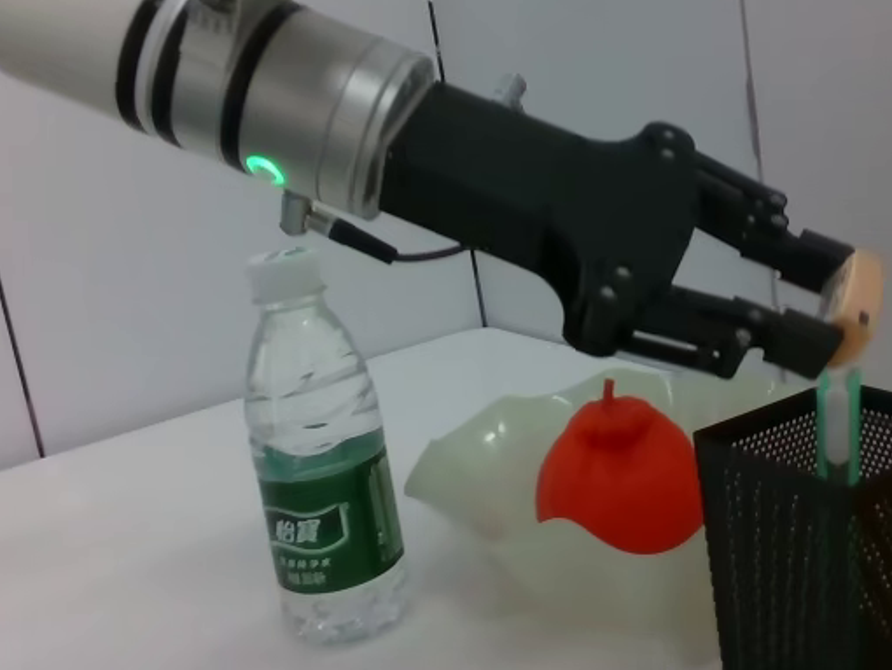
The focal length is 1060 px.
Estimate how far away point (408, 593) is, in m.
0.519
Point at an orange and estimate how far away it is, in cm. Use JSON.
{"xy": [621, 469], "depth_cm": 50.4}
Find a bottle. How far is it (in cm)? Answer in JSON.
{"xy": [322, 488], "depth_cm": 46.6}
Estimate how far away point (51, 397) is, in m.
0.852
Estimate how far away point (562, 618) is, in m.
0.475
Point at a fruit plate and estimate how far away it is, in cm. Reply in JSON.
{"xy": [483, 469], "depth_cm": 57.1}
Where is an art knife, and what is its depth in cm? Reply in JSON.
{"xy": [835, 425], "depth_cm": 37.9}
